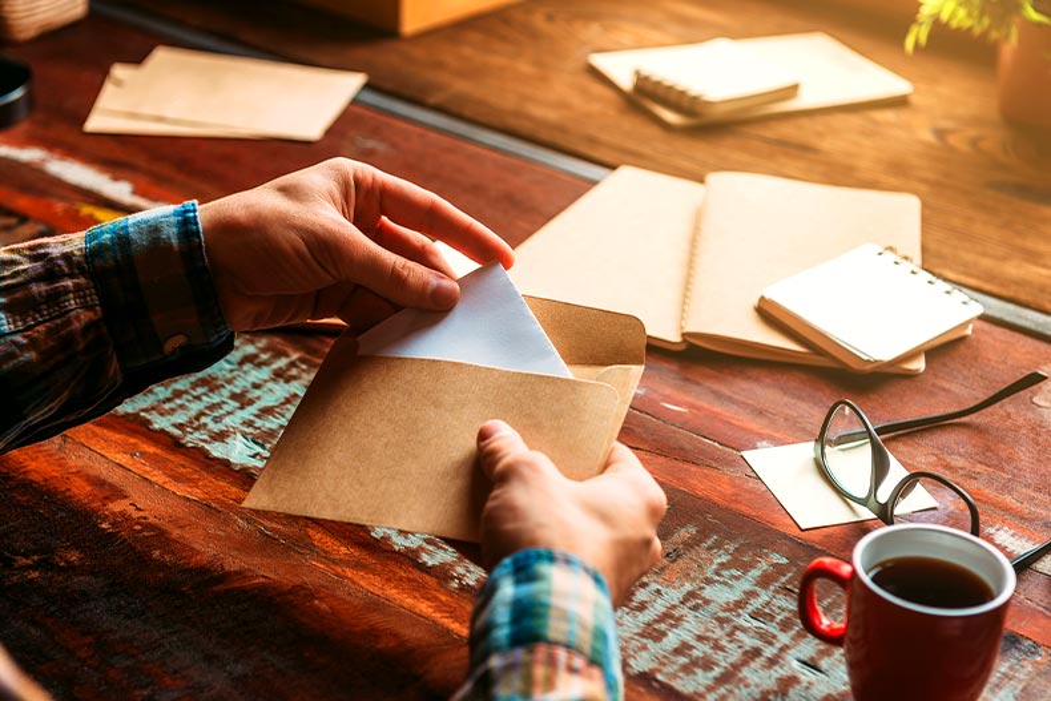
Query: how far away is the beige envelope @ 439,418 from the camera in this shot
Roughly is fine. Tell me briefly.
Result: Approximately 78 centimetres.
Query: Estimate the camera's range to the open notebook @ 711,254. Roughly is fine. Answer in a sentence.
Result: It's roughly 98 centimetres from the lens.
Query: Along the optical axis, what's the offset from pixel 418,431 to the spiral notebook @ 869,307? Roughly is fine. Tell me briefly.
Result: Something like 14 centimetres.
Query: What depth would a depth sensor at the camera report for the eyeglass lens @ 848,451? Roughly is fine. Tell me briefly.
Result: Roughly 84 centimetres from the viewpoint.
